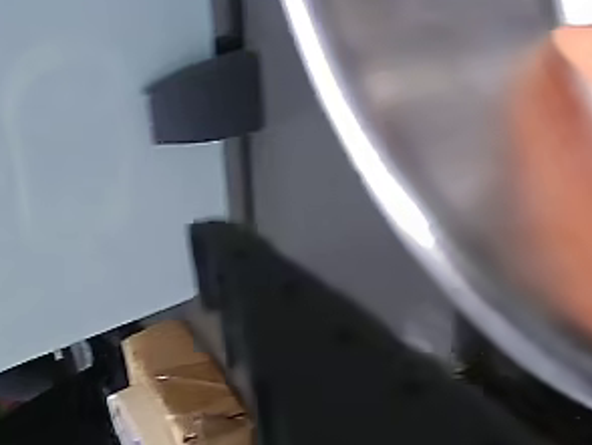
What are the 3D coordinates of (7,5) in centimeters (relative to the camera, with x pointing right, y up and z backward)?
(-15.0, 11.9, -42.9)

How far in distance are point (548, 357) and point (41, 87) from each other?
344 millimetres

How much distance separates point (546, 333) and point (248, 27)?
1.110 ft

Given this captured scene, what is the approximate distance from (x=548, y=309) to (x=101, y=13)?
1.075 feet

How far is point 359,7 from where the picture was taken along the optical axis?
0.259 metres

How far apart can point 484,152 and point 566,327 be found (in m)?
0.068

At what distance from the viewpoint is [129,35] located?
478 mm

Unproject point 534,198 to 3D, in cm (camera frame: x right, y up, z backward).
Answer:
(7.2, 0.8, -25.5)

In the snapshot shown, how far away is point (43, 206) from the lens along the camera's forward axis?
0.503 m

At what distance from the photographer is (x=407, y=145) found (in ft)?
0.840

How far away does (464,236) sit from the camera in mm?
241

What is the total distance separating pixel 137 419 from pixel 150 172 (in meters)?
0.301

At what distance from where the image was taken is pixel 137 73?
49.3cm

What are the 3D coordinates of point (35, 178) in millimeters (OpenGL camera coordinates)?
(-151, 28, -491)

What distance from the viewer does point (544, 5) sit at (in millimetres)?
274

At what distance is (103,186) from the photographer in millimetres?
518

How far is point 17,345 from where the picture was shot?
0.540 m

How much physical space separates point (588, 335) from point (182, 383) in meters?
0.570
